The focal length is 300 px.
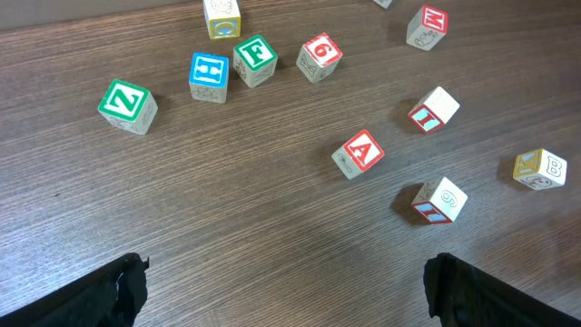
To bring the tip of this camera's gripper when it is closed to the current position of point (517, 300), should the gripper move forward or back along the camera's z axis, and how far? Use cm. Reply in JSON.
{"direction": "back", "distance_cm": 3.1}

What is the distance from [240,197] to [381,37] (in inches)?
9.38

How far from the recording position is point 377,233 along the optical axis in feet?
0.89

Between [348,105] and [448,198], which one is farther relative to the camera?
[348,105]

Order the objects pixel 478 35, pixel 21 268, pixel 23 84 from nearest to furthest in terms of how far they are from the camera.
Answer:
pixel 21 268 < pixel 23 84 < pixel 478 35

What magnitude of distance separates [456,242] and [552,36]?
0.33 m

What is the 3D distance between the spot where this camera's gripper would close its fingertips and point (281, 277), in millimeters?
161

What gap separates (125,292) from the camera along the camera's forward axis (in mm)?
85

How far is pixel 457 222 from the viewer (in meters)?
0.29

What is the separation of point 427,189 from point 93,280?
267 mm

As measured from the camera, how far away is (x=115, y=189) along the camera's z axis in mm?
236

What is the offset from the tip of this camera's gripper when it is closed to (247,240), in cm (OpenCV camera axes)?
(-3.6, 3.0, 15.1)

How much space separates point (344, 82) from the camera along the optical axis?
30.6 cm

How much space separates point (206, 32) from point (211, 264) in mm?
218

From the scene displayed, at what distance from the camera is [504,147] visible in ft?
1.07

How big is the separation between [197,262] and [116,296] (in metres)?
0.16

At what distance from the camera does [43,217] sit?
0.725 feet

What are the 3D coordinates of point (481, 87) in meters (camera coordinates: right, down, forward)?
(0.223, -0.089, 0.342)

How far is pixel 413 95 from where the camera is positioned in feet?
1.05

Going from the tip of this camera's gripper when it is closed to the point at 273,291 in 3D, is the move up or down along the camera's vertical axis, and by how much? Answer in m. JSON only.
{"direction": "down", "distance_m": 0.070}

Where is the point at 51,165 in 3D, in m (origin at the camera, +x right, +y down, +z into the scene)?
(-0.191, 0.001, 0.231)

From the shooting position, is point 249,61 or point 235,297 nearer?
point 235,297

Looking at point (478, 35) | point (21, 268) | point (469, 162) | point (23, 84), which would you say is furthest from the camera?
point (478, 35)

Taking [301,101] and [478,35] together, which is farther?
[478,35]

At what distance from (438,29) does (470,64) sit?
0.07 meters

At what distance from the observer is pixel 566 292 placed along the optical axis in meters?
0.29

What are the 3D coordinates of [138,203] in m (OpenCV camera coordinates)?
(-0.124, 0.032, 0.237)
